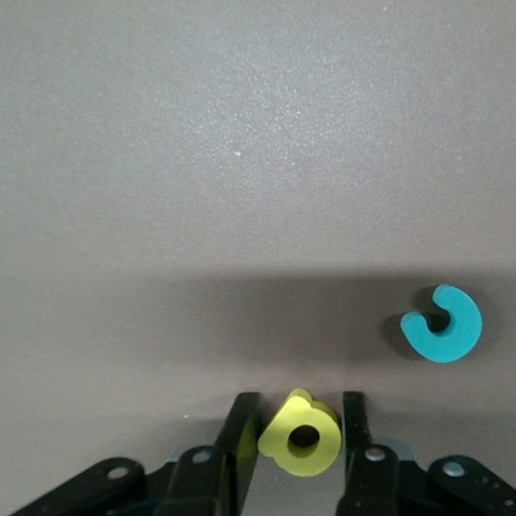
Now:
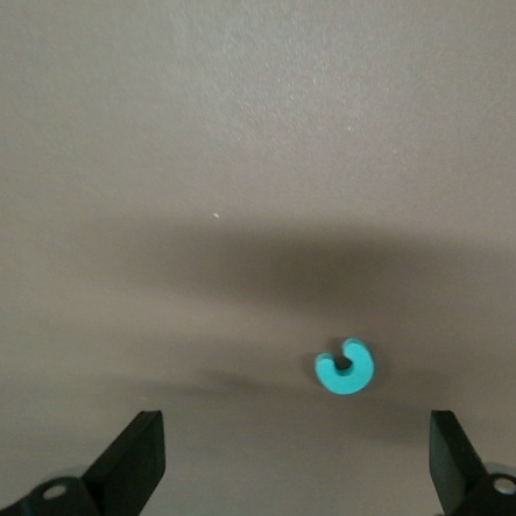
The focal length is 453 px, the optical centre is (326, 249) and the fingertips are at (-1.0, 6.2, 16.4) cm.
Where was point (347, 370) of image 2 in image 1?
[446, 328]
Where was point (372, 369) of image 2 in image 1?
[479, 318]
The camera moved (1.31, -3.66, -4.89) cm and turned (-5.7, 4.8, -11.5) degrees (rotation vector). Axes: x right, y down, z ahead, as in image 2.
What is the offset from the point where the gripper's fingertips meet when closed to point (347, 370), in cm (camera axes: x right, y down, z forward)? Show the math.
In image 1: (446, 328)
Lens distortion: small
With the camera's turn undone = (446, 328) rotated by (5.7, -4.8, 11.5) degrees = (392, 299)
Parallax in y = 299 - 370 = -71 px
Pixels from centre = 299 - 249 = 50 px
Depth = (focal length × move down - pixels from centre × move ahead) / parallax = (453 × (-3.66) - 50 × (-4.89)) / (-71) = (-1657.98 - (-244.5)) / (-71) = -1413.48 / (-71) = 19.9 cm
Right of the camera = (x - centre x) × depth / focal length = (347 - 326) × 19.9 / 453 = 0.9 cm
Down from the camera = (y - centre y) × depth / focal length = (370 - 249) × 19.9 / 453 = 5.3 cm
Offset = (right, down, depth) - fingertips = (0.9, 5.3, 19.9) - (-1.0, 6.2, 16.4) = (1.9, -0.9, 3.5) cm
Between the fingers? no
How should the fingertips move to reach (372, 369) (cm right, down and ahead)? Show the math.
In image 1: (479, 318)
Lens distortion: small
With the camera's turn undone = (479, 318) rotated by (5.7, -4.8, 11.5) degrees = (425, 296)
Parallax in y = 296 - 369 = -73 px
Pixels from centre = 296 - 249 = 47 px
Depth = (focal length × move down - pixels from centre × move ahead) / parallax = (453 × (-3.66) - 47 × (-4.89)) / (-73) = (-1657.98 - (-229.83)) / (-73) = -1428.15 / (-73) = 19.6 cm
Right of the camera = (x - centre x) × depth / focal length = (372 - 326) × 19.6 / 453 = 2.0 cm
Down from the camera = (y - centre y) × depth / focal length = (369 - 249) × 19.6 / 453 = 5.2 cm
Offset = (right, down, depth) - fingertips = (2.0, 5.2, 19.6) - (-1.0, 6.2, 16.4) = (3.0, -1.0, 3.2) cm
Between the fingers? no
